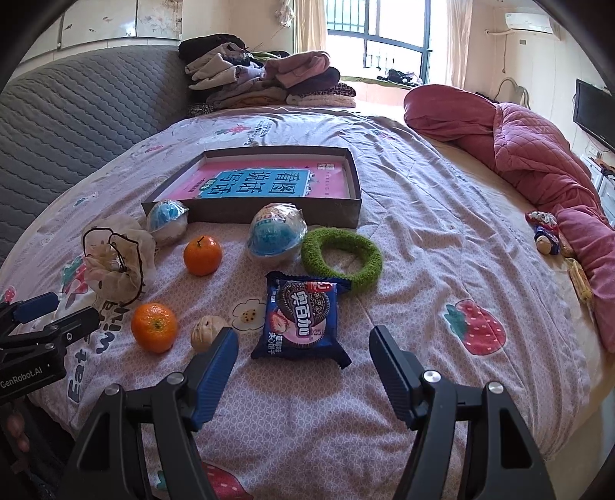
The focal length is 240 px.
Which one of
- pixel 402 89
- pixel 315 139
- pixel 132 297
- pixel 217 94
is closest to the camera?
pixel 132 297

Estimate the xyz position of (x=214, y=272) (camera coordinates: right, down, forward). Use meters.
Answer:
(-0.086, 0.003, 0.213)

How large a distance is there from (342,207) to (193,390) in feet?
0.78

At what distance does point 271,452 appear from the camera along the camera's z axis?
11.1cm

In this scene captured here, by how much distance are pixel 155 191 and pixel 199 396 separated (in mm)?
347

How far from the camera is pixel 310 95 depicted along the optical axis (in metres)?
1.02

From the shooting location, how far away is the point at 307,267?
19.8 centimetres

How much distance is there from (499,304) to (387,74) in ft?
10.66

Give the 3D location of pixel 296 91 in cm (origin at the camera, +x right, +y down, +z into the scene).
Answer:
(-4.9, -95.6, 100.9)

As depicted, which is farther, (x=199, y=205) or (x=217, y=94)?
(x=217, y=94)

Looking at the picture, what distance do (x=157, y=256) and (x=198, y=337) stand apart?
0.460 ft

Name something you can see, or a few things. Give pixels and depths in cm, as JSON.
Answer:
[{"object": "shallow box", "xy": [348, 215], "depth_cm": 26.6}, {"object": "cookie packet", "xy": [298, 321], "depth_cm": 16.1}, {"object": "bedspread", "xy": [442, 246], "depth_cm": 25.1}]

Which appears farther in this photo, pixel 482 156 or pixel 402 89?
pixel 402 89

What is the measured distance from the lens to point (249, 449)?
112mm

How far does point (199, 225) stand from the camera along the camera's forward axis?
0.28 meters

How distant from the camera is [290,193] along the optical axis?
1.069 feet

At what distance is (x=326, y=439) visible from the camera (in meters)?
0.12

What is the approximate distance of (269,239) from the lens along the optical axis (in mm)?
189
